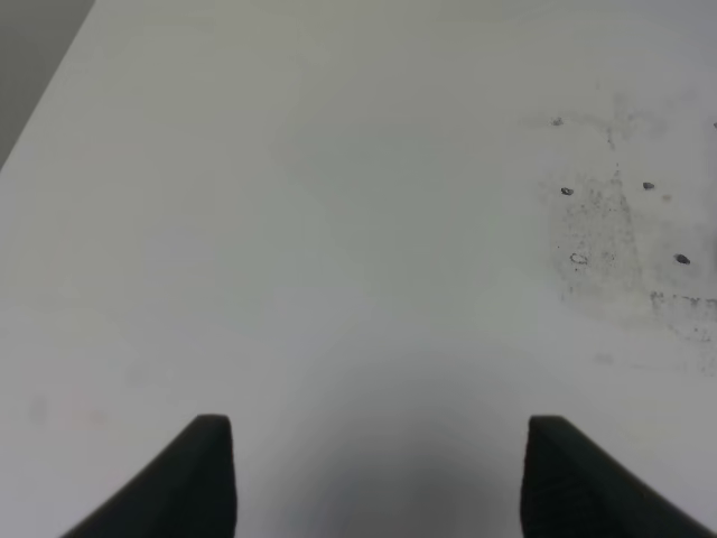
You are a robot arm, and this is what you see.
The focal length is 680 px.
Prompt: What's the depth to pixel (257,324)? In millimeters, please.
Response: 422 mm

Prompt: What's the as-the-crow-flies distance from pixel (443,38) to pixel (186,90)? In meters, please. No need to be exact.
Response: 0.23 m

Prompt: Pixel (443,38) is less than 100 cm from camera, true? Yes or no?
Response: Yes

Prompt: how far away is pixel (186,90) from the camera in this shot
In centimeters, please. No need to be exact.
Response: 56 cm

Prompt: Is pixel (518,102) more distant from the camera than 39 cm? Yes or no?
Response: Yes

